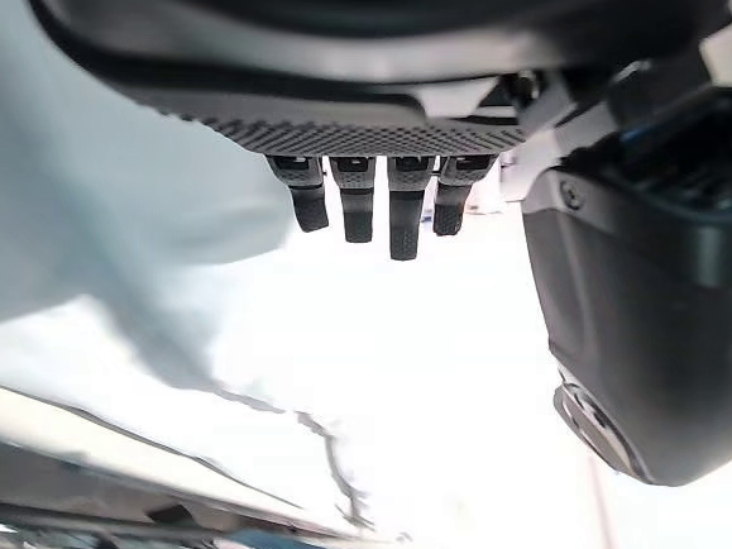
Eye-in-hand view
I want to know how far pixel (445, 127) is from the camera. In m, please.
0.076 meters
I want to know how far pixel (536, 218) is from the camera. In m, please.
0.080 meters
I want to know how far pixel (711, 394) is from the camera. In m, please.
0.062 meters
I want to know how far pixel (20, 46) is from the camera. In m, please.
0.160 meters
